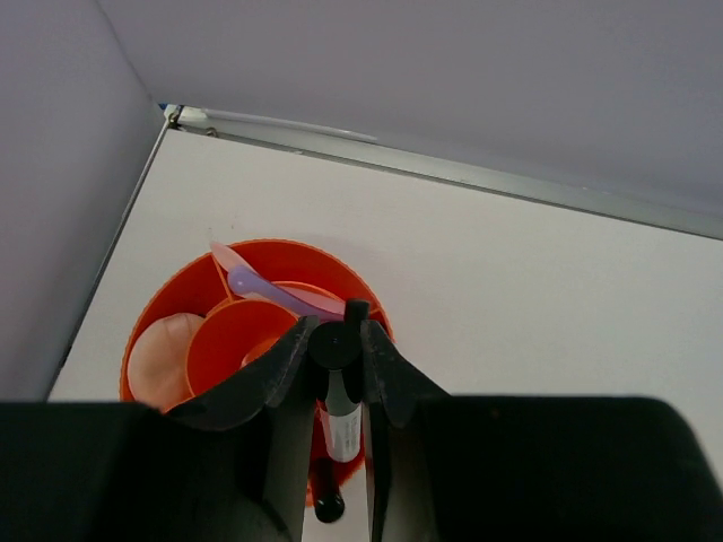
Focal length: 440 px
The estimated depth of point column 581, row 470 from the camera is 3.1 cm.
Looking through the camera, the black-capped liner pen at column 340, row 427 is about 14.4 cm away.
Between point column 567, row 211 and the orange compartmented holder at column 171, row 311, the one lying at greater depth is point column 567, row 211.
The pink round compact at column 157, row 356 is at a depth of 23.9 cm.
